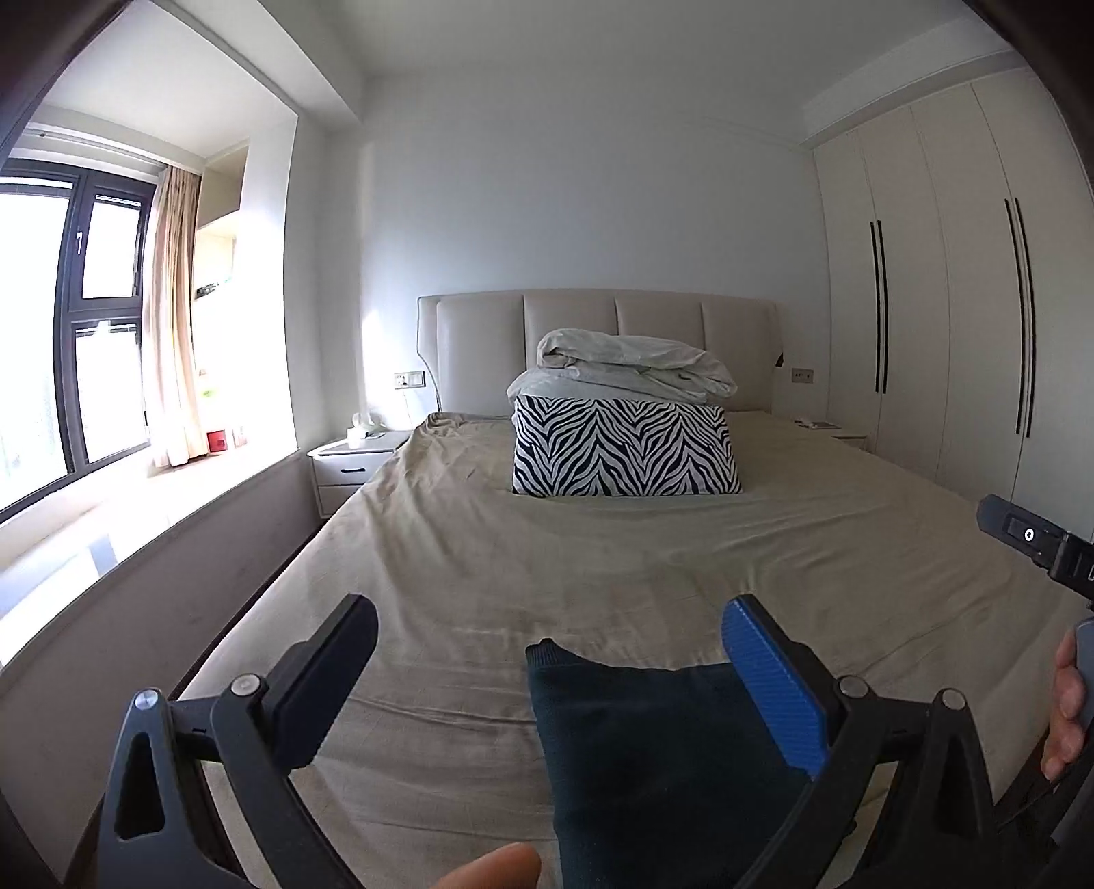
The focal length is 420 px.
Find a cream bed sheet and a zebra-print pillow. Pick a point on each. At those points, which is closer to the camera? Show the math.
Cream bed sheet: pixel (875, 566), depth ≈ 59.2 cm
Zebra-print pillow: pixel (575, 446), depth ≈ 105.6 cm
Depths: 59.2 < 105.6
Answer: cream bed sheet
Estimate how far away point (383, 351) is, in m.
2.03
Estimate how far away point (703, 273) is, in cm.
196.8
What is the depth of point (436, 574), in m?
0.67
